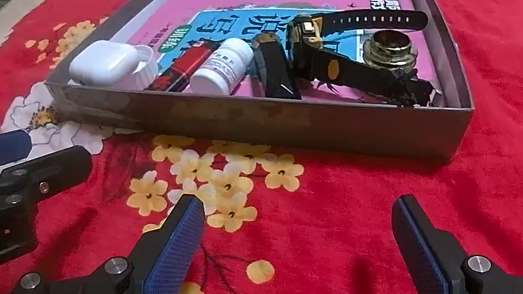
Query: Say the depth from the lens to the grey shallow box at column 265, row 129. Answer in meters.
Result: Roughly 0.184 meters.
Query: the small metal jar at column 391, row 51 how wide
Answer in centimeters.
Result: Roughly 3.6 centimeters.
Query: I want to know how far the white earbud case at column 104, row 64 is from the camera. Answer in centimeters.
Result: Roughly 19.5 centimeters.
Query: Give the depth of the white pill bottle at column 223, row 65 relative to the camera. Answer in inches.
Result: Roughly 7.9 inches.
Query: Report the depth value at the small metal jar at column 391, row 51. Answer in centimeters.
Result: Roughly 19.1 centimeters.
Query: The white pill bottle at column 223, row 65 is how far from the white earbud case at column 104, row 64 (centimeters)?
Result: Roughly 8.7 centimeters.
